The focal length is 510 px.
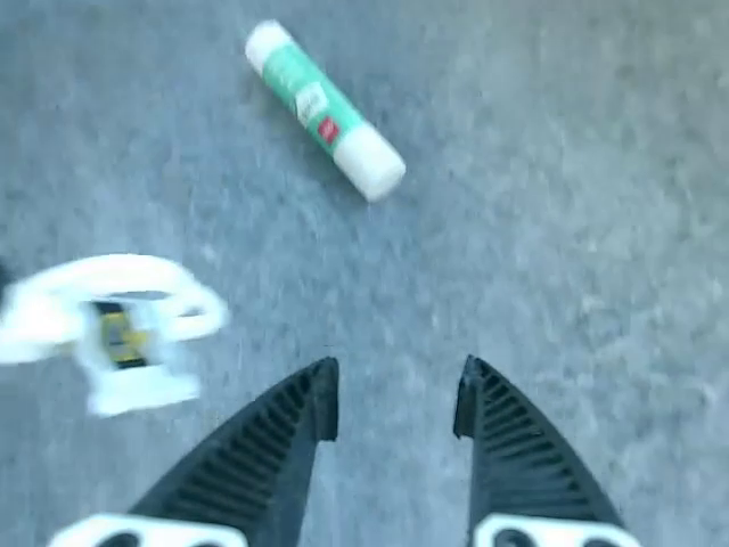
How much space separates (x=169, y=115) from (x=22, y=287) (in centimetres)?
9.7

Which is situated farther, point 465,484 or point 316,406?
point 465,484

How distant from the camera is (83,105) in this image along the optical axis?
0.239 metres

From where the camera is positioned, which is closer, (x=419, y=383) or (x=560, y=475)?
(x=560, y=475)

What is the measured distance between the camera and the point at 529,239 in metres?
0.210

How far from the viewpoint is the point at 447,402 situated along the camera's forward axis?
0.198 meters

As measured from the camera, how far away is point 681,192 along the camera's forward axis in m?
0.211

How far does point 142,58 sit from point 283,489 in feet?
0.745

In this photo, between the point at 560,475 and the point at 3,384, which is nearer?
the point at 560,475

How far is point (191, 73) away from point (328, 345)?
14.3 centimetres

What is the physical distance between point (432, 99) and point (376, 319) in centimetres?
10.0

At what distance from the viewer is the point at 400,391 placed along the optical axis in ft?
0.654

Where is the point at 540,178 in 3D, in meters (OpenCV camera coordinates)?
(0.067, -0.040, 0.215)

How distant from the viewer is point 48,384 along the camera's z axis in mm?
209

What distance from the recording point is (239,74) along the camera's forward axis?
0.237 m

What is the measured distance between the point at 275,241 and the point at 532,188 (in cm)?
11.0

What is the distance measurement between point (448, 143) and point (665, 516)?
16.5cm

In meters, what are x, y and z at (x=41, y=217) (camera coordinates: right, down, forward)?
(-0.148, -0.025, 0.226)

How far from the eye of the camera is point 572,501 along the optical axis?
8.3cm

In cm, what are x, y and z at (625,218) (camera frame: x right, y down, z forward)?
(10.0, -2.3, 20.9)

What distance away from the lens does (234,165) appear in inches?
8.87
